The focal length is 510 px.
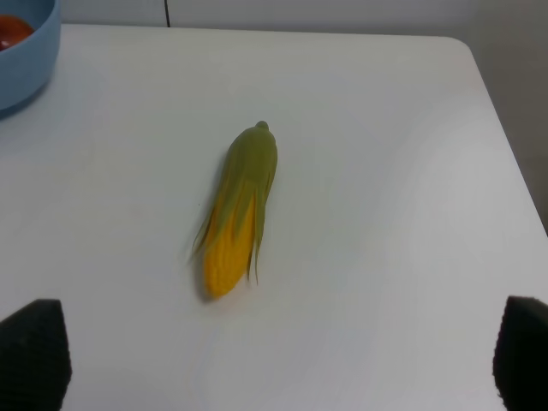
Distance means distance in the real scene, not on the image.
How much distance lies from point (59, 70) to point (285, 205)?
1.070 ft

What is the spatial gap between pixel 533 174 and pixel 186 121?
0.684m

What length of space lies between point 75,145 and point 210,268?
0.748 ft

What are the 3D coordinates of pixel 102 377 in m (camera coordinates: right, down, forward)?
(-0.125, 0.124, 0.383)

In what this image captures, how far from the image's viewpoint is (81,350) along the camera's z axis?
1.298ft

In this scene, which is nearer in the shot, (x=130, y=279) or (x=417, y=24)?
(x=130, y=279)

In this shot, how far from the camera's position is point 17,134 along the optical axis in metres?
0.540

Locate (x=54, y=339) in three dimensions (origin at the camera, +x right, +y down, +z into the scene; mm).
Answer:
(-46, 28, 110)

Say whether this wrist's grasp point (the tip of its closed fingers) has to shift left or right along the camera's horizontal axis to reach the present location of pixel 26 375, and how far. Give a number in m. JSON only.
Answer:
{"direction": "left", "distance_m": 0.051}

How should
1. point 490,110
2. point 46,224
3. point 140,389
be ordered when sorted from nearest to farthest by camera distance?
1. point 140,389
2. point 46,224
3. point 490,110

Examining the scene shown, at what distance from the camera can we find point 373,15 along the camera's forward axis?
26.21 inches

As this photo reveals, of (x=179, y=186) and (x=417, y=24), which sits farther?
(x=417, y=24)

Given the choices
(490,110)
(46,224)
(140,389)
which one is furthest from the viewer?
(490,110)

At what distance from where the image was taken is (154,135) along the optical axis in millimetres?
546

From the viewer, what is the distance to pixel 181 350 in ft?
1.307

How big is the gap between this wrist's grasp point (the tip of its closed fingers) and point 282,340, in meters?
0.295

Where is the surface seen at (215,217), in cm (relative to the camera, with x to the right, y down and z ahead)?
(-4.9, 0.8, 44.5)

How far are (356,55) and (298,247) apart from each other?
1.006 feet

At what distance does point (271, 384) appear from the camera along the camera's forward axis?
383 mm

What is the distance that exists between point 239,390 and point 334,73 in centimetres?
39.9

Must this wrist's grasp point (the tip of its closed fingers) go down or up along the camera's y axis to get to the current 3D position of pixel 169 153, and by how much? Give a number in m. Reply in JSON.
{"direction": "up", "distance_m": 0.087}

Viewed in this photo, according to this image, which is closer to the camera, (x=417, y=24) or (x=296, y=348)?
(x=296, y=348)

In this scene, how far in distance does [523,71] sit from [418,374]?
21.40 inches

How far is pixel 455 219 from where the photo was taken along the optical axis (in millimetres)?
488

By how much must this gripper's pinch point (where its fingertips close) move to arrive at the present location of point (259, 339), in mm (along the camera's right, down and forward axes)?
(-15, 72, 286)

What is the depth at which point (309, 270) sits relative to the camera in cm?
44.8

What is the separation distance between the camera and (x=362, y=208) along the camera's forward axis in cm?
49.4
